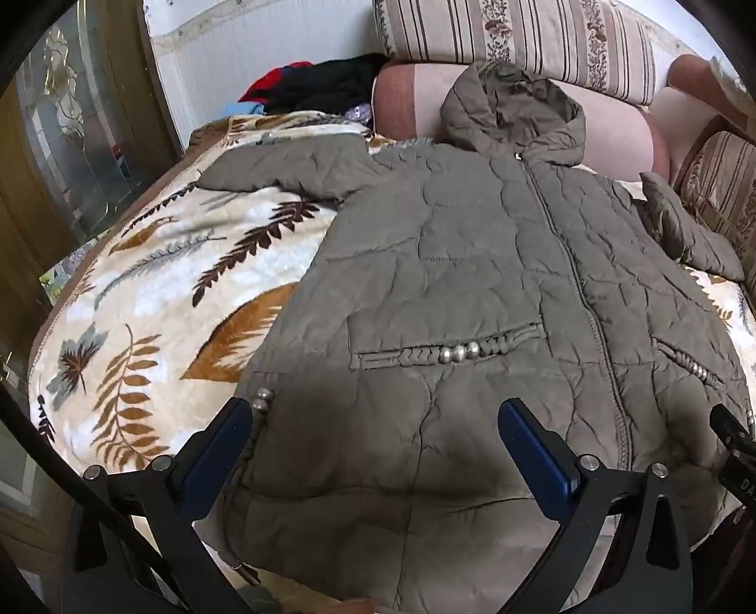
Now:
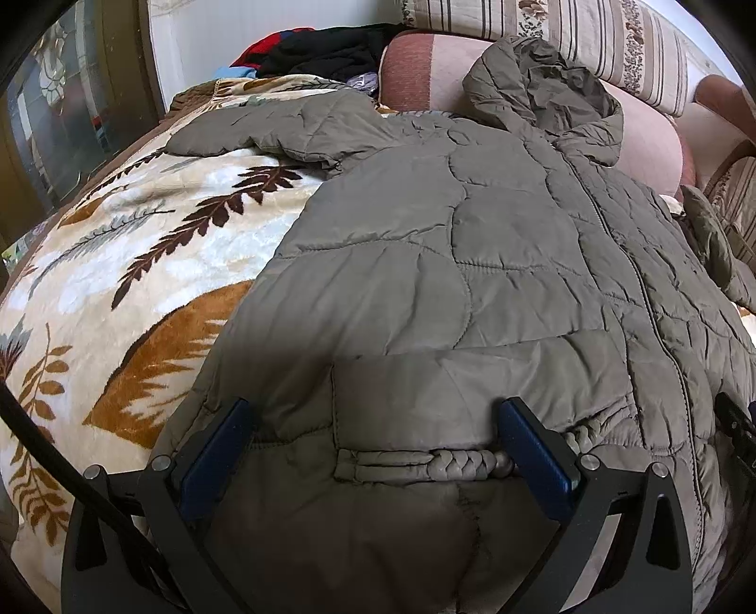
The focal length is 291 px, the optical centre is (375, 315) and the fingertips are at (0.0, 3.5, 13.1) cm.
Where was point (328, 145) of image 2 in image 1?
[337, 186]
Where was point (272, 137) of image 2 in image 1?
[294, 180]
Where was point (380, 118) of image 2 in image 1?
[372, 160]
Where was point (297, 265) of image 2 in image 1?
[326, 271]
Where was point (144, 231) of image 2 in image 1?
[203, 253]
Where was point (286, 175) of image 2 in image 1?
[308, 208]
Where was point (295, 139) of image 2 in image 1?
[312, 182]
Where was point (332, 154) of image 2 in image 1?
[340, 193]
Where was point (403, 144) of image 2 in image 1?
[391, 179]
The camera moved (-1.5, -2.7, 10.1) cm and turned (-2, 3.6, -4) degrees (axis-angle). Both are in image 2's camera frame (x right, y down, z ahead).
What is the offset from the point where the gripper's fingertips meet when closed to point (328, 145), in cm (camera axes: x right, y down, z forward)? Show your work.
In image 1: (337, 186)
Lens distortion: too large to triangulate
Depth ≈ 21.5 cm
Right of the camera ≈ -4.0 cm
Down from the camera ≈ -14.5 cm
Offset = (right, down, depth) - fingertips = (-4.0, -14.5, 21.5) - (0.0, 3.5, 13.1) = (-4.0, -18.0, 8.4) cm
Between the fingers? no
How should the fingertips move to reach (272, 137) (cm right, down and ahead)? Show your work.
In image 1: (294, 180)
Lens distortion: too large to triangulate
Depth ≈ 24.4 cm
Right of the camera ≈ -10.6 cm
Down from the camera ≈ -18.3 cm
Offset = (right, down, depth) - fingertips = (-10.6, -18.3, 24.4) - (0.0, 3.5, 13.1) = (-10.6, -21.8, 11.3) cm
Between the fingers? no
